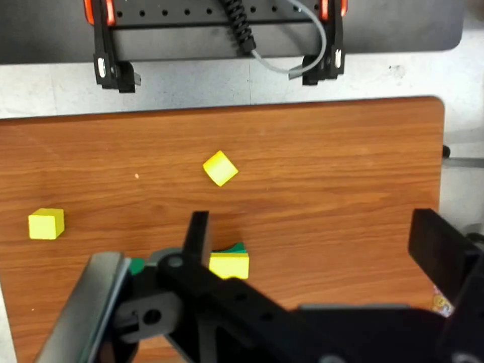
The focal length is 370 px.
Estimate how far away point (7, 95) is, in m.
1.075
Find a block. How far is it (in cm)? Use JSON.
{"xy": [230, 265], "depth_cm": 46.2}
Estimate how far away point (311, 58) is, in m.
0.495
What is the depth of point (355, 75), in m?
1.239
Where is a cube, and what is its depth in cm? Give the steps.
Location: (45, 225)
Edges: (46, 208), (46, 239)
Size in the image = 239 - 208 = 31 px
Real size ~ 3.6 cm
Distance from the camera = focal length * real size / size in the image = 370 * 3.6 / 31 = 43.0 cm
